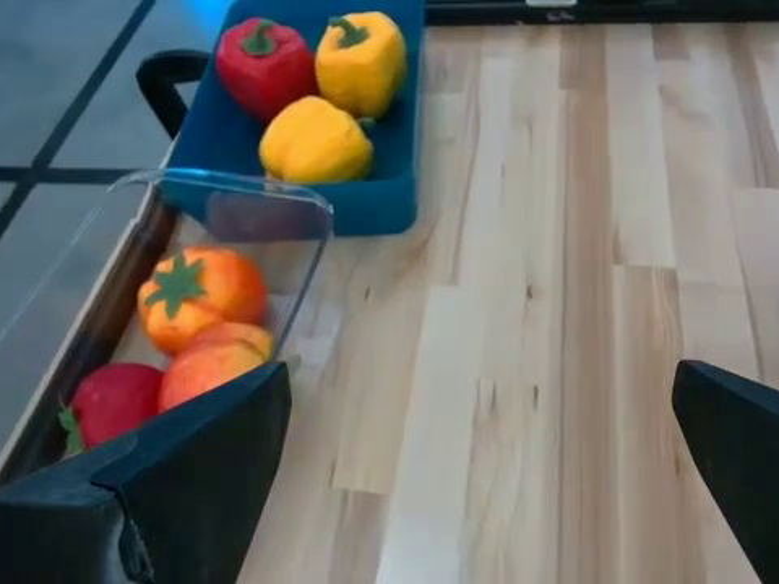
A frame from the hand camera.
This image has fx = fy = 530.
With scissors working down from the picture's top, which of the yellow pepper at pixel 361,51 or the orange tomato at pixel 203,291 do they reach first?
A: the yellow pepper
B: the orange tomato
A
With x counting up from the image's left edge, would assigning the yellow pepper at pixel 361,51's x to the orange tomato at pixel 203,291 by mistake give an x that is too small or too large?
A: too large
B: too small
A
A vertical line starts at the photo's centre and slides sideways. To cross the blue basket at pixel 218,143 before reaching a side edge, which way should it slide, left or right?
A: right
B: left
B
Is the part of the blue basket at pixel 218,143 lost if only the right half of the frame is kept?
A: yes
B: no
A
If this photo were mirrored by mistake, on which side of the yellow pepper at pixel 361,51 would the orange tomato at pixel 203,291 appear, right or left?
A: right
B: left
A
